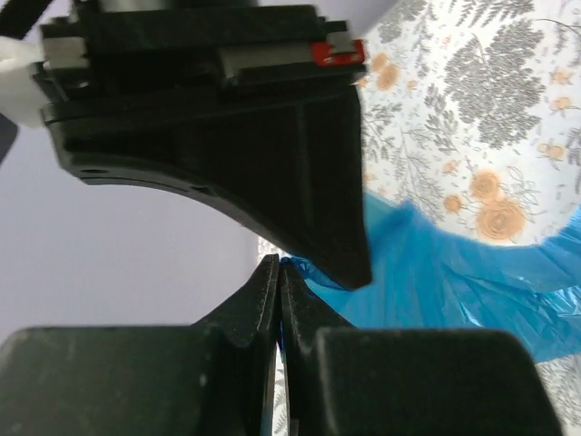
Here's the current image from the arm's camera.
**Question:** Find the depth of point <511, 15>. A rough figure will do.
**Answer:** 39 centimetres

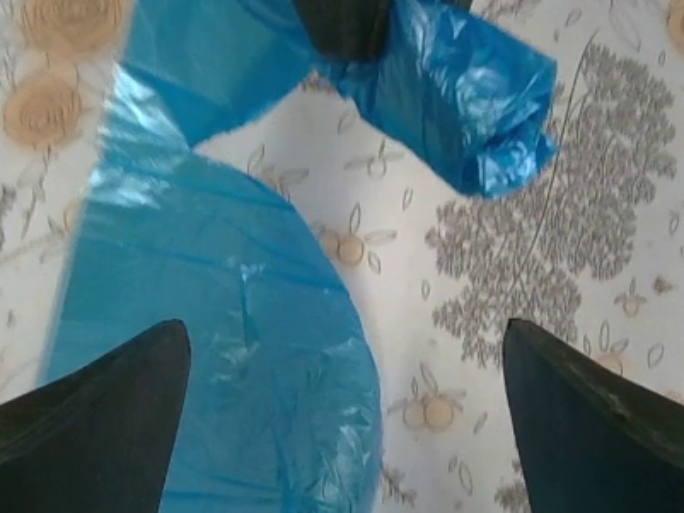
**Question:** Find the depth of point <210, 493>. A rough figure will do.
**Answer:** 21 centimetres

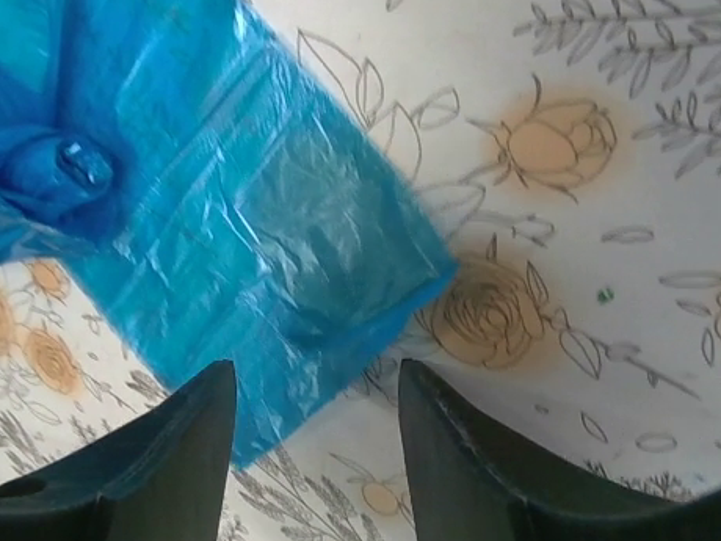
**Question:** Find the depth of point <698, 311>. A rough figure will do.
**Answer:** 12 centimetres

